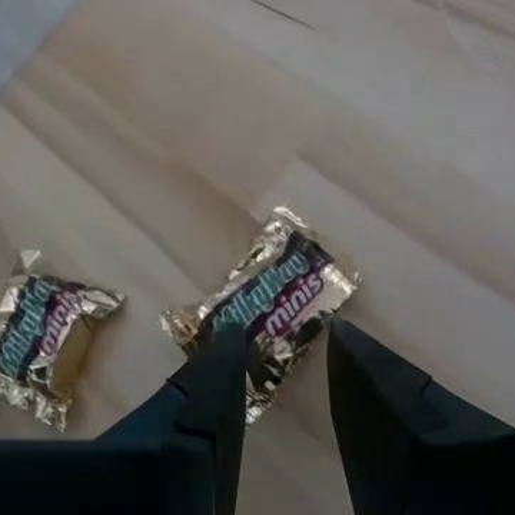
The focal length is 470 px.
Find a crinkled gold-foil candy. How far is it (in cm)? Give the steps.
Pixel: (53, 309)
Edges: (13, 403), (69, 283)
Span in the image = sqrt((69 - 13)**2 + (403 - 283)**2) = 132 px
Actual span ~ 3.8 cm
Distance = focal length * actual span / span in the image = 470 * 3.8 / 132 = 13.5 cm
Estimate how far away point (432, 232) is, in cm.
12.5
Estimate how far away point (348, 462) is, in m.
0.088
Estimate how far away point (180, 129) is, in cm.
15.2
